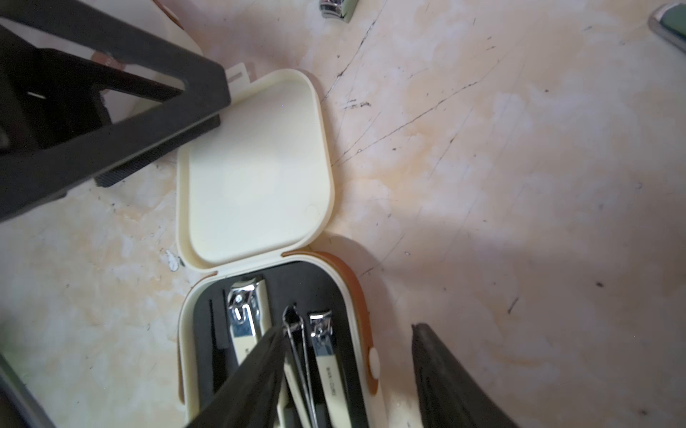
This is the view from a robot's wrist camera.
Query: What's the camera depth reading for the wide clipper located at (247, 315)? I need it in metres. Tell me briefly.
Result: About 0.131 m from the camera.
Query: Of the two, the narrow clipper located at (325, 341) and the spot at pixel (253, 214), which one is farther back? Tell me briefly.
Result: The spot at pixel (253, 214), it's more distant.
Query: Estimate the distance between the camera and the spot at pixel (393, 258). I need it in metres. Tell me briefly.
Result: That's 0.126 m.
